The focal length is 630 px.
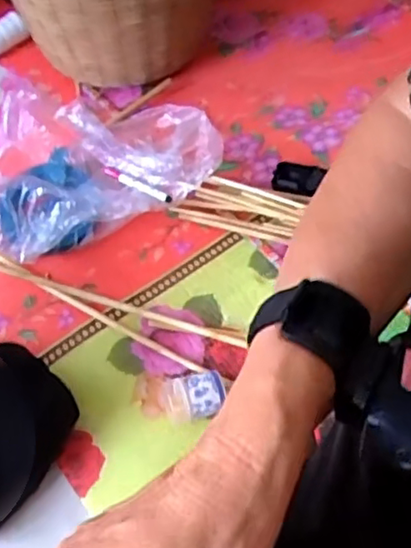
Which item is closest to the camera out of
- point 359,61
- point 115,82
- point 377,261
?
point 377,261

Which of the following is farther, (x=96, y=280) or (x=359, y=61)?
(x=359, y=61)

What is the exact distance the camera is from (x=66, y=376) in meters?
0.807

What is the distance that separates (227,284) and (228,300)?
0.028m

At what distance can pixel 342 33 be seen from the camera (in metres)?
1.274

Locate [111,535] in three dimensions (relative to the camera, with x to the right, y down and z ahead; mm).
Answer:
(-38, 105, 255)

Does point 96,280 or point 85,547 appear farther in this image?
point 96,280

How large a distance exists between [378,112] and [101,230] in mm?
611

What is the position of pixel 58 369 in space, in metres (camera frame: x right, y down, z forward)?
(-0.189, 0.123, 0.811)

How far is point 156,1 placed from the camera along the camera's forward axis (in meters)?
0.989

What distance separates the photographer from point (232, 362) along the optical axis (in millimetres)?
823

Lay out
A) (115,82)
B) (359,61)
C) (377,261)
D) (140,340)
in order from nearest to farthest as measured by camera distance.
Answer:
(377,261) → (140,340) → (115,82) → (359,61)

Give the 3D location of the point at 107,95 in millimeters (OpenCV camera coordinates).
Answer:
(-179, -325, 1135)

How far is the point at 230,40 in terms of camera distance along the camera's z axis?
4.137 feet

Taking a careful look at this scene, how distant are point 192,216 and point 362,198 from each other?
61.9 centimetres

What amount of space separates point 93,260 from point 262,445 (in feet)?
2.199

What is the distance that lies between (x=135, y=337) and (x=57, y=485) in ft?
0.678

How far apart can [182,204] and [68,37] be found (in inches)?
13.11

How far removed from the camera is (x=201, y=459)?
0.269m

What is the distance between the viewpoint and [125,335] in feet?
2.741

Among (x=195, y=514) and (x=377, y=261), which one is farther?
(x=377, y=261)

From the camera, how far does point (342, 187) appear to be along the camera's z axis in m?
0.351

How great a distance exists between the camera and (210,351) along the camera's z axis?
82.7 cm
